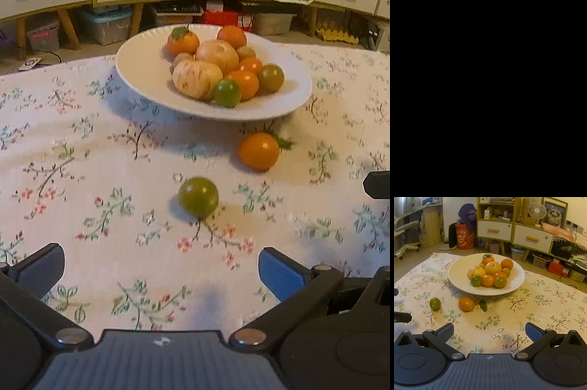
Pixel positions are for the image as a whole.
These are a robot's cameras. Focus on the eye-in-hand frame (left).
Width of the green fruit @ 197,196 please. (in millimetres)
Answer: 30 millimeters
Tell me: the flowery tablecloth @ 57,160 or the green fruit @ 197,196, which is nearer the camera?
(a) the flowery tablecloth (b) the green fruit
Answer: b
